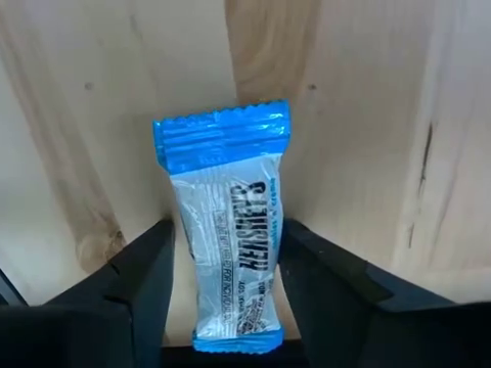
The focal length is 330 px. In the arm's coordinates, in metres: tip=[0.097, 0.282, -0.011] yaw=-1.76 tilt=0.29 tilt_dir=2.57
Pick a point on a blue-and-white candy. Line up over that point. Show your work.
Blue-and-white candy: at (225, 205)
Where the gripper would land: (235, 238)
Gap right in the image: about -0.003 m
Gap up in the image: about 0.026 m
Image right, in the arm's axes = (cos(yaw), sin(yaw)) = (cos(-1.76), sin(-1.76)) = (-0.188, -0.982)
Image up, in the arm's axes = (-sin(yaw), cos(yaw)) = (0.982, -0.188)
Move = gap right * image right + gap up * image up = -0.003 * (-0.188, -0.982) + 0.026 * (0.982, -0.188) = (0.026, -0.002) m
New position = tip + move = (0.097, 0.282) + (0.026, -0.002) = (0.123, 0.280) m
Length of the move = sqrt(0.026^2 + (-0.002)^2) = 0.026 m
Already lined up (within 0.02 m)? 0.026 >= 0.02, so no
